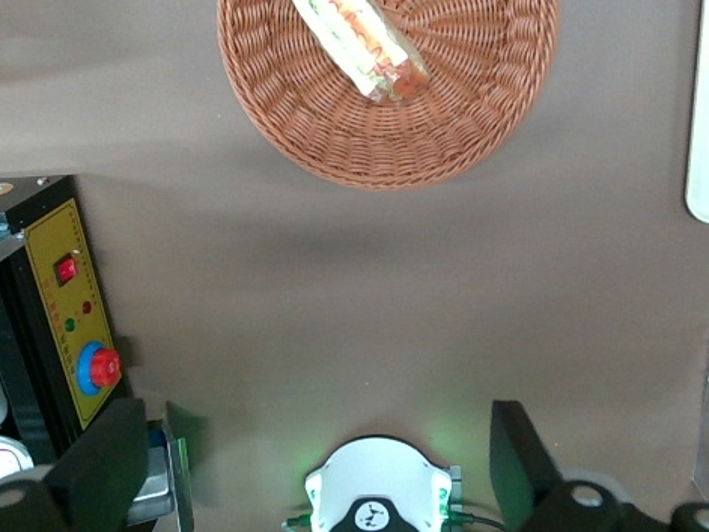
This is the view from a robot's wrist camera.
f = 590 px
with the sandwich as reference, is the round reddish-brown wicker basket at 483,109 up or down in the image down
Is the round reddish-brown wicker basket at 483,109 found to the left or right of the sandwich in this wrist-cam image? right
